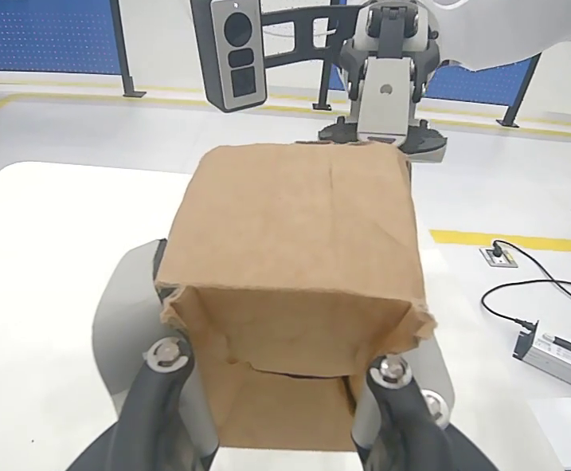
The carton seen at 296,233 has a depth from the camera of 0.4 feet.
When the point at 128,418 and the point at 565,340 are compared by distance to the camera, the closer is the point at 128,418.
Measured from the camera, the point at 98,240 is 1.4 feet away.
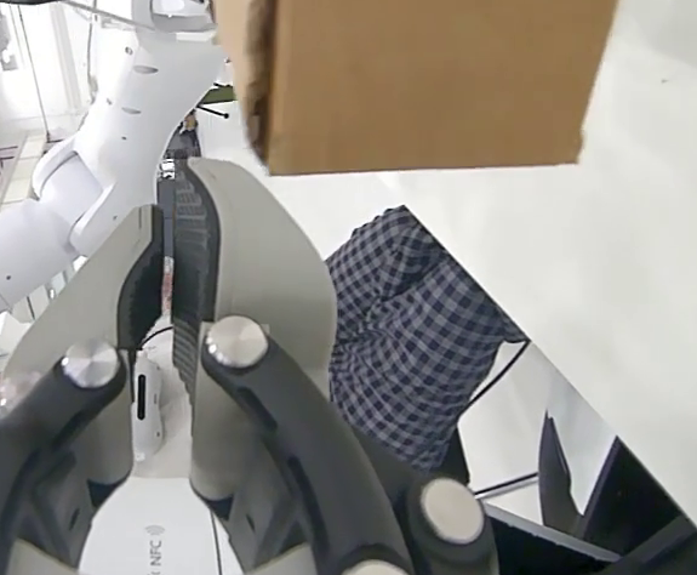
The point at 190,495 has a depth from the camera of 1.4 feet.
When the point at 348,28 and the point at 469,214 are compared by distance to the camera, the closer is the point at 348,28.
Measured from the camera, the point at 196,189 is 0.3 feet away.
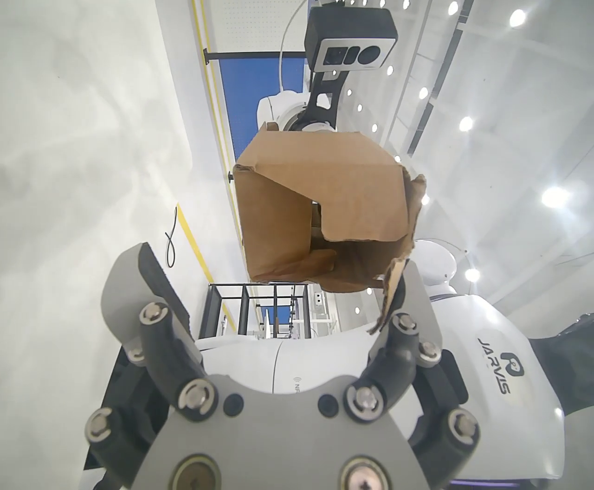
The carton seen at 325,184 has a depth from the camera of 0.3 feet.
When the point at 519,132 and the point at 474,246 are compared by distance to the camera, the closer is the point at 519,132.
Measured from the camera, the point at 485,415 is 0.8 feet away.
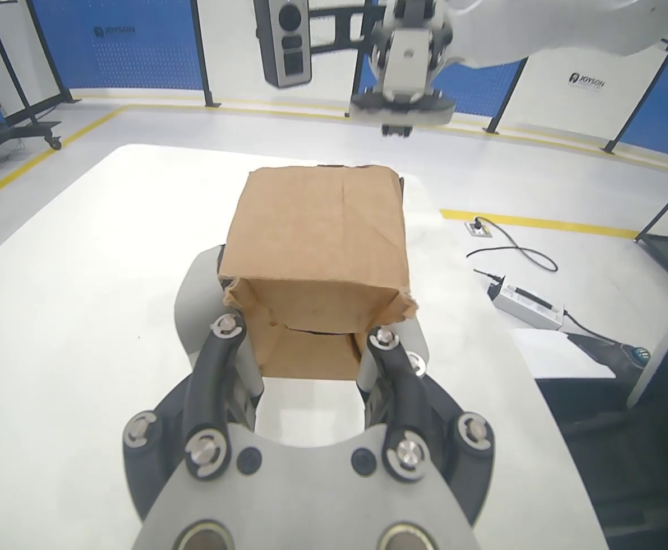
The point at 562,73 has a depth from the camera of 8.0 feet.
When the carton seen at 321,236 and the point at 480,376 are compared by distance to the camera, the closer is the carton seen at 321,236.
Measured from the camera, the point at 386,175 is 0.4 feet away.
